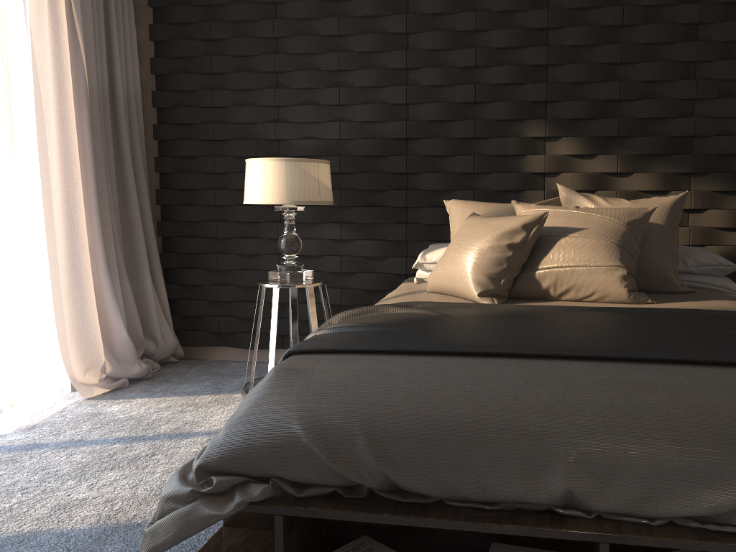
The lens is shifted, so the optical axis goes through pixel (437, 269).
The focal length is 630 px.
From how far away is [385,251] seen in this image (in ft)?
12.4

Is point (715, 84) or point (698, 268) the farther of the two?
point (715, 84)

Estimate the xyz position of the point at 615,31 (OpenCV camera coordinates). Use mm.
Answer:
(982, -1309, 3481)

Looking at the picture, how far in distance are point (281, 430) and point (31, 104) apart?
7.72ft

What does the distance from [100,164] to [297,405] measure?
2.46 meters

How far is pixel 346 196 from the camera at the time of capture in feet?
12.4

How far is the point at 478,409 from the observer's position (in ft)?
5.20

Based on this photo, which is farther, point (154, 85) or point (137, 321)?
point (154, 85)

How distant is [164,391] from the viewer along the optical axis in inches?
134

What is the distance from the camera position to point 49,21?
3076mm

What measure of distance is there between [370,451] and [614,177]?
2.50m

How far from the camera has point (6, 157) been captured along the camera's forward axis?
9.31 feet

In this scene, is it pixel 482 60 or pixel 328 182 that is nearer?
pixel 328 182

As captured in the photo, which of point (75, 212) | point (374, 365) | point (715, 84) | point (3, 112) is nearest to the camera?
point (374, 365)

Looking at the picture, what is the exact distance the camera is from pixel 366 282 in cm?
381

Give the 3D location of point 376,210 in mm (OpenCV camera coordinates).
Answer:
(-358, -348, 3744)

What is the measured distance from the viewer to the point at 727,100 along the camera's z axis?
3396mm

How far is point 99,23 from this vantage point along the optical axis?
11.5 feet

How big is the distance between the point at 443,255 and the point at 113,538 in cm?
159

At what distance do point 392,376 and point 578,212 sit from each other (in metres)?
1.38

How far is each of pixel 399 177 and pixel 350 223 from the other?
41cm

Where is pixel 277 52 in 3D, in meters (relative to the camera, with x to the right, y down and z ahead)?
(-0.95, -1.30, 3.78)

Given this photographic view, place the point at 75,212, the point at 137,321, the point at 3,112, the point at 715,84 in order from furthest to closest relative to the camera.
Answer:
the point at 137,321 > the point at 715,84 > the point at 75,212 > the point at 3,112
